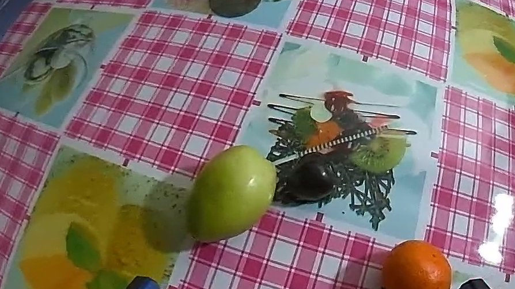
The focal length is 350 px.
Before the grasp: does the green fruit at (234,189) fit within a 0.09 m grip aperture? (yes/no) Yes
